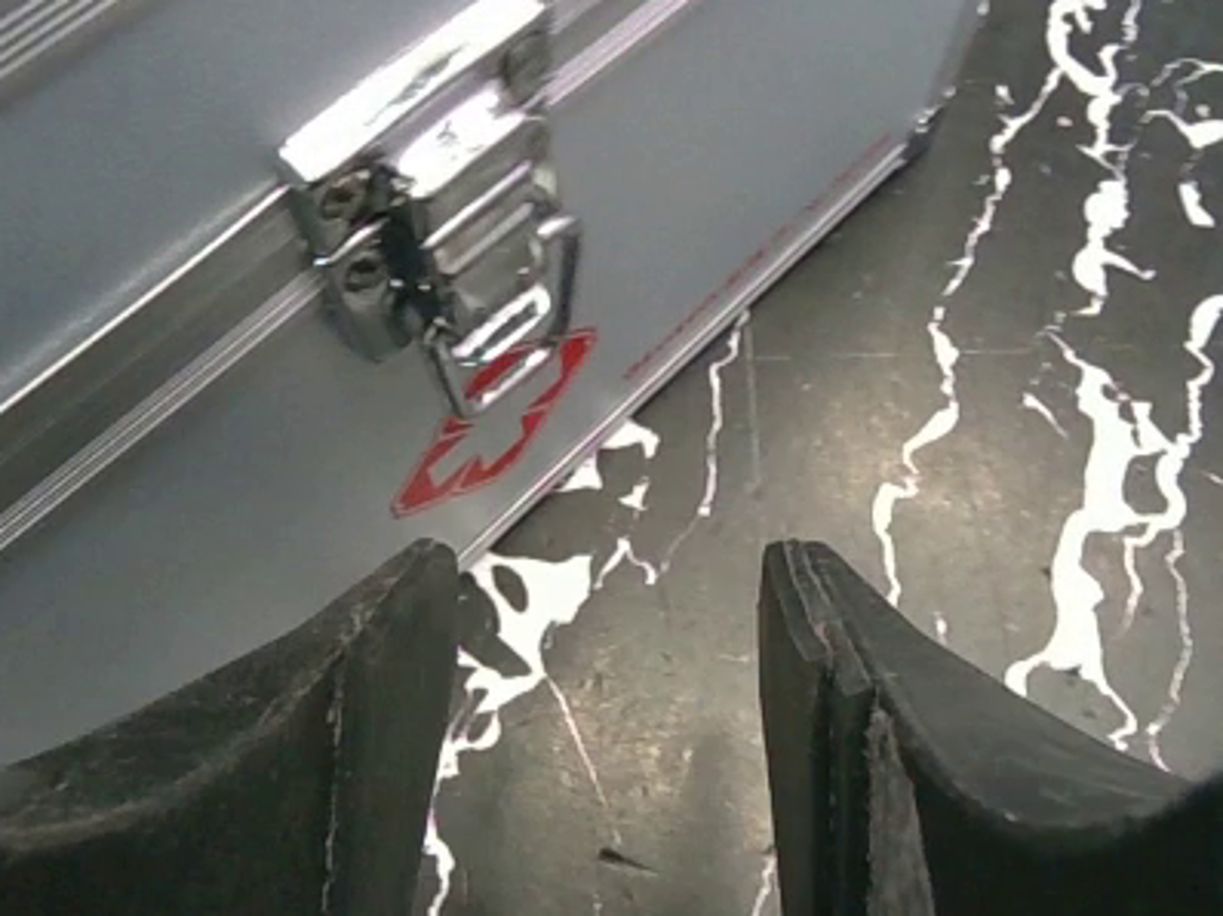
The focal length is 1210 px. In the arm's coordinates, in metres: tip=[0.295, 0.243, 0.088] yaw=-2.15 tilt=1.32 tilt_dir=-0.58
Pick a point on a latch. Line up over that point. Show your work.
Latch: pixel (425, 185)
Going straight down, the gripper lands at: (617, 692)
Offset right in the image ≈ -0.016 m
Offset up in the image ≈ 0.021 m
Image right, in the arm's axes = (cos(yaw), sin(yaw)) = (cos(-2.15), sin(-2.15)) = (-0.547, -0.837)
Image up, in the arm's axes = (-sin(yaw), cos(yaw)) = (0.837, -0.547)
Move = offset right × image right + offset up × image up = -0.016 × (-0.547, -0.837) + 0.021 × (0.837, -0.547) = (0.026, 0.002) m
New position = tip + move = (0.295, 0.243) + (0.026, 0.002) = (0.321, 0.245) m
Length of the move = √(0.026² + 0.002²) = 0.026 m
Lined up already (within 0.02 m)? 0.026 ≥ 0.02, so no
